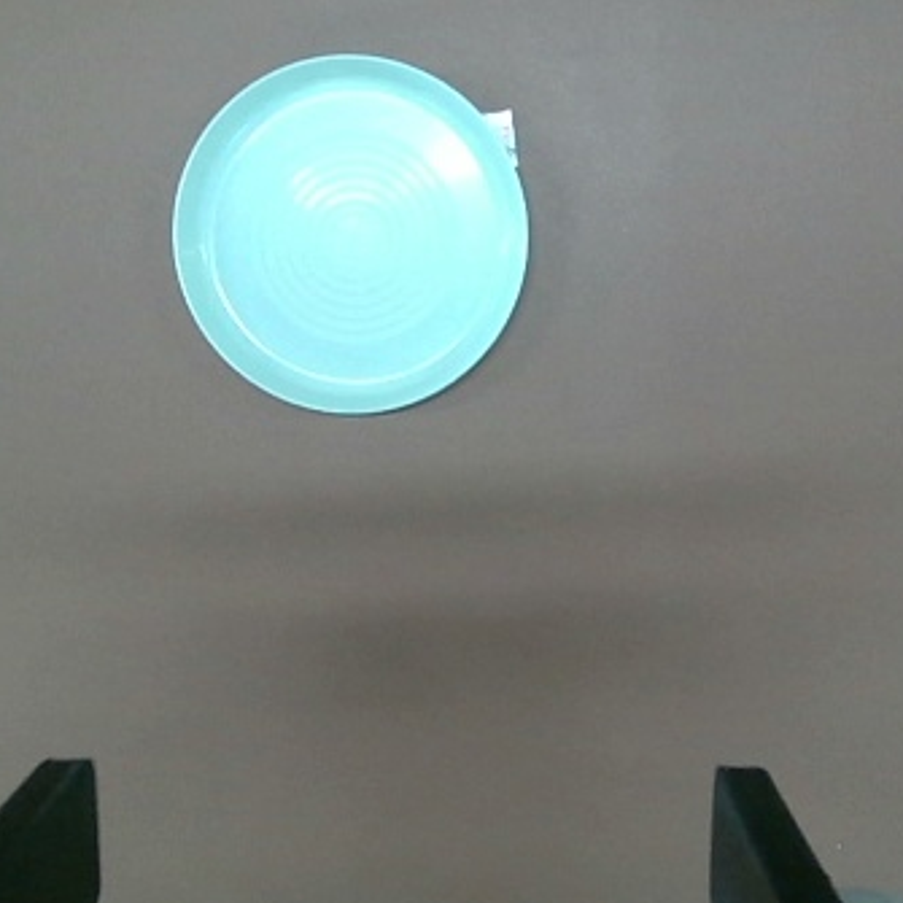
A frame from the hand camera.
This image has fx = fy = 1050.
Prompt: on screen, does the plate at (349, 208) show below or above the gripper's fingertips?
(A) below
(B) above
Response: B

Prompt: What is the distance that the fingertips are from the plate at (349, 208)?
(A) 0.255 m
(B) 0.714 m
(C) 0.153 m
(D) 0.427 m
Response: D

